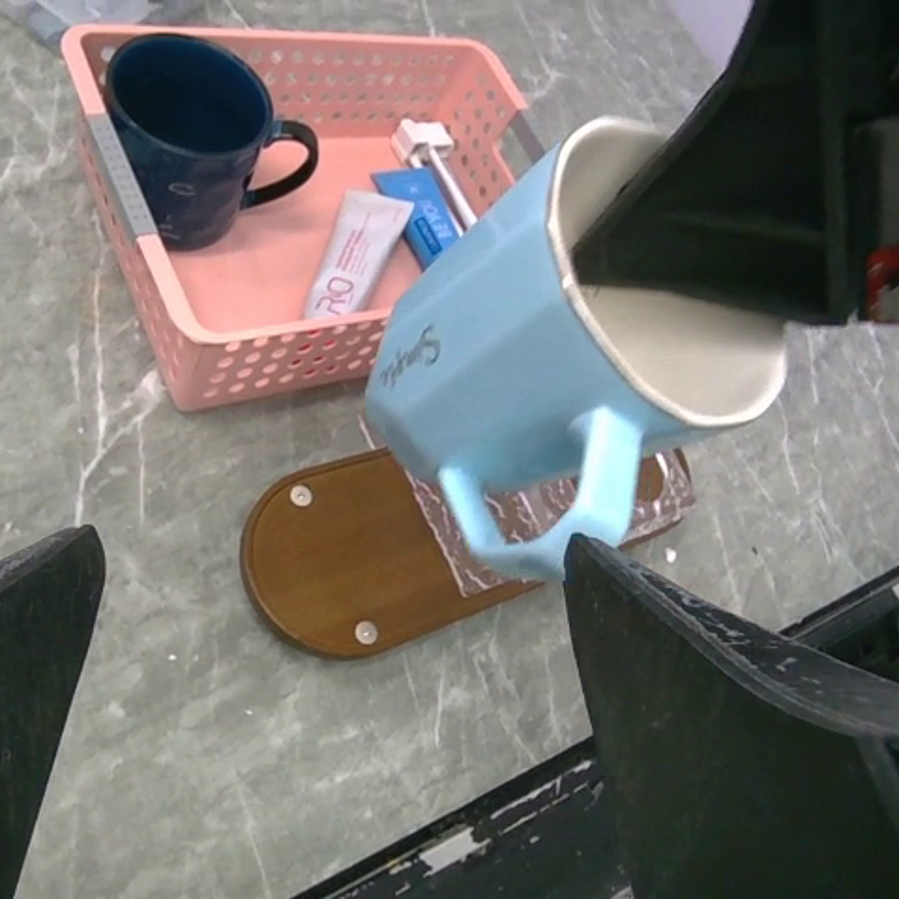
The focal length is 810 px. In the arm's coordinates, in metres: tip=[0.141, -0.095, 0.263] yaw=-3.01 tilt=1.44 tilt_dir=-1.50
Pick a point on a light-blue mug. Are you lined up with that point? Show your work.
Light-blue mug: pixel (549, 375)
Spot straight below the gripper: (129, 769)
Gap right in the picture ≈ 0.054 m
Gap up in the picture ≈ 0.054 m
Picture right, in the arm's axes = (cos(yaw), sin(yaw)) = (cos(-3.01), sin(-3.01)) = (-0.991, -0.131)
Picture up, in the arm's axes = (-sin(yaw), cos(yaw)) = (0.131, -0.991)
Move = gap right × picture right + gap up × picture up = 0.054 × (-0.991, -0.131) + 0.054 × (0.131, -0.991) = (-0.046, -0.061) m
Goal = tip + move = (0.141, -0.095) + (-0.046, -0.061) = (0.095, -0.156) m
Distance to move = √((-0.046)² + (-0.061)²) = 0.076 m
Lined up (within 0.02 m)? 0.076 ≥ 0.02, so no
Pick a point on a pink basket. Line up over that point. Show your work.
Pink basket: pixel (218, 294)
Spot straight below the gripper: (129, 769)
Gap right in the picture ≈ 0.010 m
Gap up in the picture ≈ 0.268 m
Picture right, in the arm's axes = (cos(yaw), sin(yaw)) = (cos(-3.01), sin(-3.01)) = (-0.991, -0.131)
Picture up, in the arm's axes = (-sin(yaw), cos(yaw)) = (0.131, -0.991)
Move = gap right × picture right + gap up × picture up = 0.010 × (-0.991, -0.131) + 0.268 × (0.131, -0.991) = (0.025, -0.267) m
Goal = tip + move = (0.141, -0.095) + (0.025, -0.267) = (0.166, -0.362) m
Distance to move = √(0.025² + (-0.267)²) = 0.268 m
Lined up before moving (within 0.02 m)? 0.268 ≥ 0.02, so no
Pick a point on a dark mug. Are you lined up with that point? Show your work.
Dark mug: pixel (191, 111)
Spot straight below the gripper: (129, 769)
Gap right in the picture ≈ -0.027 m (as if seen from straight overhead; perspective puts the point's pixel right of the landing spot)
Gap up in the picture ≈ 0.357 m
Picture right, in the arm's axes = (cos(yaw), sin(yaw)) = (cos(-3.01), sin(-3.01)) = (-0.991, -0.131)
Picture up, in the arm's axes = (-sin(yaw), cos(yaw)) = (0.131, -0.991)
Move = gap right × picture right + gap up × picture up = -0.027 × (-0.991, -0.131) + 0.357 × (0.131, -0.991) = (0.074, -0.350) m
Goal = tip + move = (0.141, -0.095) + (0.074, -0.350) = (0.215, -0.445) m
Distance to move = √(0.074² + (-0.350)²) = 0.358 m
Lined up (within 0.02 m)? 0.358 ≥ 0.02, so no
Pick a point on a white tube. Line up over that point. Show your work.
White tube: pixel (373, 216)
Spot straight below the gripper: (129, 769)
Gap right in the picture ≈ 0.102 m
Gap up in the picture ≈ 0.350 m
Picture right, in the arm's axes = (cos(yaw), sin(yaw)) = (cos(-3.01), sin(-3.01)) = (-0.991, -0.131)
Picture up, in the arm's axes = (-sin(yaw), cos(yaw)) = (0.131, -0.991)
Move = gap right × picture right + gap up × picture up = 0.102 × (-0.991, -0.131) + 0.350 × (0.131, -0.991) = (-0.055, -0.360) m
Goal = tip + move = (0.141, -0.095) + (-0.055, -0.360) = (0.086, -0.455) m
Distance to move = √((-0.055)² + (-0.360)²) = 0.364 m
Lined up before moving (within 0.02 m)? 0.364 ≥ 0.02, so no
